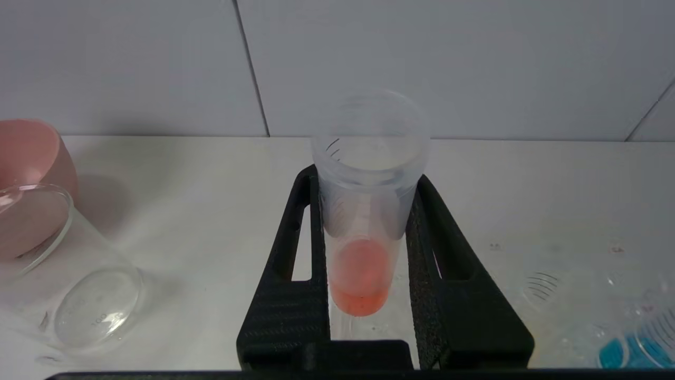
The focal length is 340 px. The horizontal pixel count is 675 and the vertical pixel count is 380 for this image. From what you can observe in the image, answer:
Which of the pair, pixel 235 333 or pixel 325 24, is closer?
pixel 235 333

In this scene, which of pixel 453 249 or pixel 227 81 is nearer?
pixel 453 249

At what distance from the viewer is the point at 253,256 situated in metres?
0.303

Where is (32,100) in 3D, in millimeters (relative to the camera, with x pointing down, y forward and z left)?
(-100, 389, 348)

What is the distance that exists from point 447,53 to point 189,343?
32.6cm

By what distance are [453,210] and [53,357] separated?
35.0 cm

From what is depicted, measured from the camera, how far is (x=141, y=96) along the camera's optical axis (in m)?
0.374

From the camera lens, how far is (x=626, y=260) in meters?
0.280

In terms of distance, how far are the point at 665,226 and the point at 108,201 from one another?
53.3 cm

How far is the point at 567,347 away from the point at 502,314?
231 millimetres

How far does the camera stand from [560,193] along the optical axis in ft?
1.078

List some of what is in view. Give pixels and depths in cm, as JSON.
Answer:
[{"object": "container", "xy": [68, 274], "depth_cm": 30.1}]

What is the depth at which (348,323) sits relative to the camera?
0.253m

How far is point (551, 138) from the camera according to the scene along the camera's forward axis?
0.373 metres

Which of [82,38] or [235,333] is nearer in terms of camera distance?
[235,333]

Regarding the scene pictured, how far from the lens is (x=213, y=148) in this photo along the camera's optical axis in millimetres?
398

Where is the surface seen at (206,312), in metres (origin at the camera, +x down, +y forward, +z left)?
(0.100, 0.272, 0.103)

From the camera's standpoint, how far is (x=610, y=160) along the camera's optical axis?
353mm
